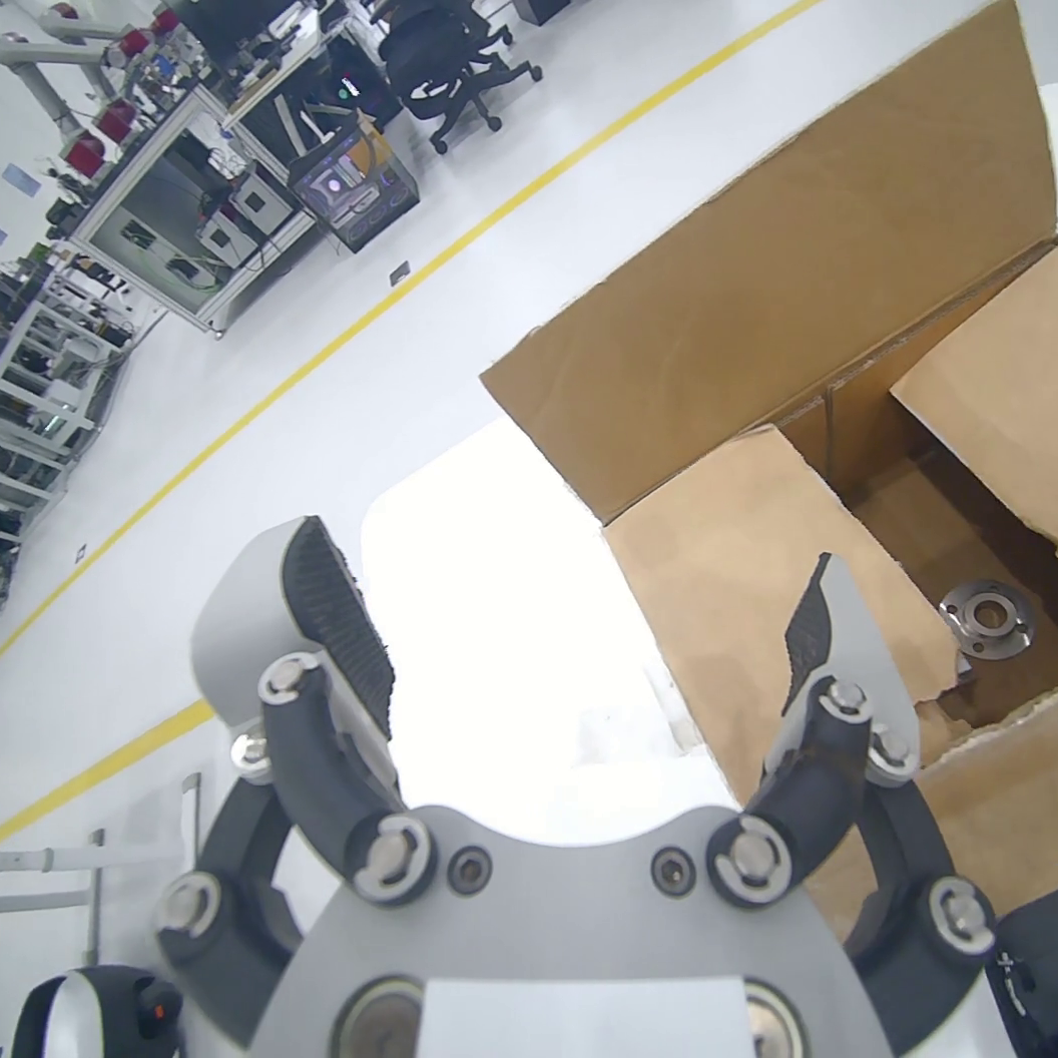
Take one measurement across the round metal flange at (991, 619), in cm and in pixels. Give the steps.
Physical size ≈ 5.5 cm
Opposite edges: (971, 583), (1012, 657)
Size in the image = √((1012 - 971)² + (657 - 583)²) = 85 px
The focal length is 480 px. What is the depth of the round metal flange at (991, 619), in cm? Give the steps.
Distance = focal length × physical size / size in the image = 480 × 5.5 / 85 = 31.1 cm
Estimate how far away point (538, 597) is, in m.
0.500
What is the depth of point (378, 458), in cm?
173.1
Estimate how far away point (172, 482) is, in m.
2.499
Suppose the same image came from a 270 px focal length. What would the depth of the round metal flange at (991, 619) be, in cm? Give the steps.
Distance = focal length × physical size / size in the image = 270 × 5.5 / 85 = 17.5 cm
